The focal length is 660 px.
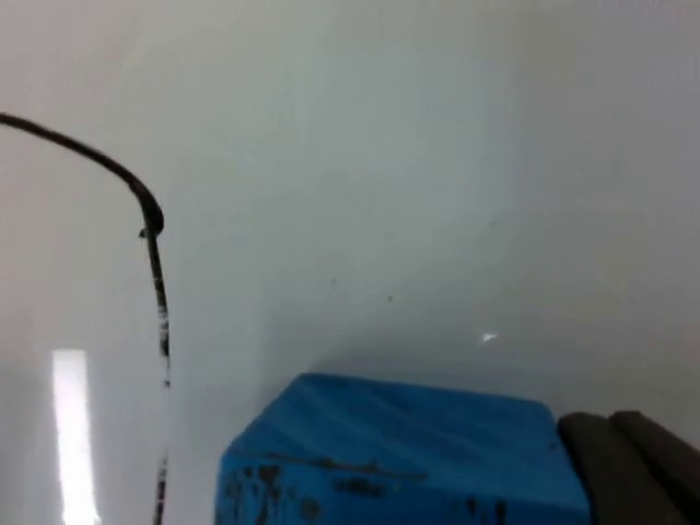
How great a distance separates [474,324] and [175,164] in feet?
0.23

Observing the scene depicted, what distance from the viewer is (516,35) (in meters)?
0.13

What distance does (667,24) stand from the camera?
125mm

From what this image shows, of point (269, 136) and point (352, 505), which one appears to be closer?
point (352, 505)

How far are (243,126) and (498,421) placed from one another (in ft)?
0.26

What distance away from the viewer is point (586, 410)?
5.21 inches

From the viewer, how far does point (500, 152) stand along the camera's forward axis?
0.432 feet

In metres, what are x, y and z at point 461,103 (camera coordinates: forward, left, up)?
(0.132, -0.022, 0.035)

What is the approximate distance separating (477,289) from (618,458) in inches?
1.78

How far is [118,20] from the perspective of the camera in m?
0.14

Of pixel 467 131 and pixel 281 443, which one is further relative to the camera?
pixel 467 131

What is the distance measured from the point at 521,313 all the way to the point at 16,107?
0.12 metres

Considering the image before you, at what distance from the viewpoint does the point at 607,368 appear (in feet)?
0.43

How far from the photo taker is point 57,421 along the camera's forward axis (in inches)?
5.99

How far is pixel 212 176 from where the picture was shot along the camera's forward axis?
5.59 inches

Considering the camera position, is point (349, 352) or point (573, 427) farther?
point (349, 352)

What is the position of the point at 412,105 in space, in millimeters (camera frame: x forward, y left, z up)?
(134, -13, 35)
